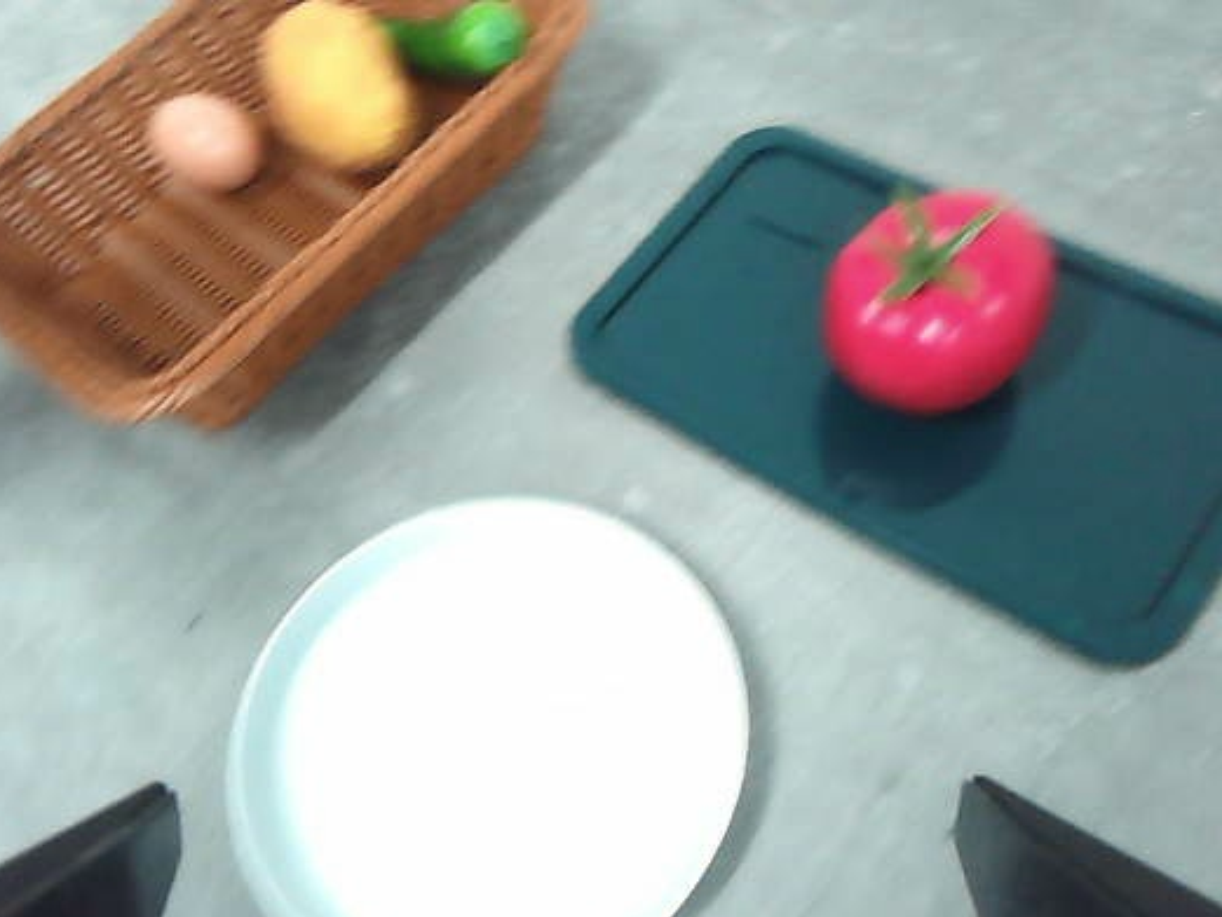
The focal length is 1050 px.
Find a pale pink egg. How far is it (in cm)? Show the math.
Position in the image: (202, 134)
Opposite edges: (148, 141), (261, 141)
Apparent span = 261 − 148 = 113 px
True span ≈ 5.2 cm
Depth = focal length × true span ÷ apparent span = 1050 × 5.2 ÷ 113 = 48.3 cm
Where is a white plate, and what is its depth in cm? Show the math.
Position in the image: (489, 739)
Opposite edges: (231, 756), (744, 756)
Apparent span = 744 − 231 = 513 px
True span ≈ 18.6 cm
Depth = focal length × true span ÷ apparent span = 1050 × 18.6 ÷ 513 = 38.1 cm
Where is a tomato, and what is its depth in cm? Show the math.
Position in the image: (941, 287)
Opposite edges: (865, 227), (1013, 375)
Apparent span = √((1013 − 865)² + (375 − 227)²) = 209 px
True span ≈ 7.6 cm
Depth = focal length × true span ÷ apparent span = 1050 × 7.6 ÷ 209 = 38.2 cm
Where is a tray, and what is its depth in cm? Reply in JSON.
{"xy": [1094, 498], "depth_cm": 39.4}
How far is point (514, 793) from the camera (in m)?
0.381
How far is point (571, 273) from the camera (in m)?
0.489
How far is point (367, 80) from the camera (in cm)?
47.3
